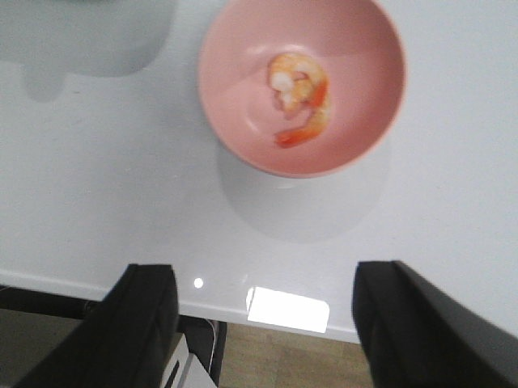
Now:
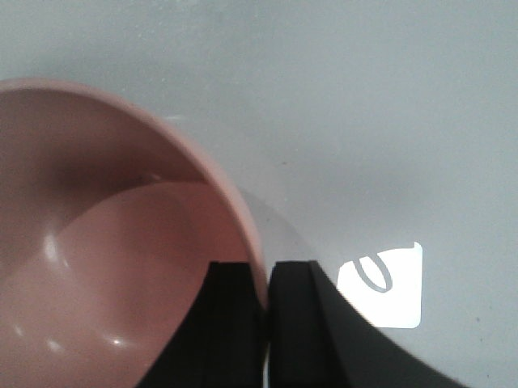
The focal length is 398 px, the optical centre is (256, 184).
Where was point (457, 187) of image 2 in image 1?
[442, 118]
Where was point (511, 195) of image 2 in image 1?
[467, 128]
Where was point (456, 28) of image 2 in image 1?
[455, 41]
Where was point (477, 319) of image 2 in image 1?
[440, 190]
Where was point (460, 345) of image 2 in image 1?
[429, 202]
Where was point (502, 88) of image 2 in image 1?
[471, 75]
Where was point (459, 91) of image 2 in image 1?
[451, 71]
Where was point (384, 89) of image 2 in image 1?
[416, 59]
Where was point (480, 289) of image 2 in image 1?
[444, 174]
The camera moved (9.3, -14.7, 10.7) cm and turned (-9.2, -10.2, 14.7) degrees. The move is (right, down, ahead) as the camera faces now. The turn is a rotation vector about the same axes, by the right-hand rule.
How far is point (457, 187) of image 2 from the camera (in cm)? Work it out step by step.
In image 1: (442, 118)
Lens distortion: small
With the camera's turn undone = (442, 118) rotated by (9.2, 10.2, -14.7) degrees = (513, -24)
Disparity in y = -24 - 187 = -211 px
Pixels from centre = -24 - 184 = -208 px
Depth = (focal length × move down - pixels from centre × move ahead) / disparity = (398 × (-14.7) - (-208) × 10.7) / (-211) = (-5850.6 - (-2225.6)) / (-211) = -3625 / (-211) = 17.2 cm
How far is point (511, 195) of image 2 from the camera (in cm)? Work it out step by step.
In image 1: (467, 128)
Lens distortion: small
With the camera's turn undone = (467, 128) rotated by (9.2, 10.2, -14.7) degrees = (547, -22)
Disparity in y = -22 - 195 = -217 px
Pixels from centre = -22 - 184 = -206 px
Depth = (focal length × move down - pixels from centre × move ahead) / disparity = (398 × (-14.7) - (-206) × 10.7) / (-217) = (-5850.6 - (-2204.2)) / (-217) = -3646.4 / (-217) = 16.8 cm
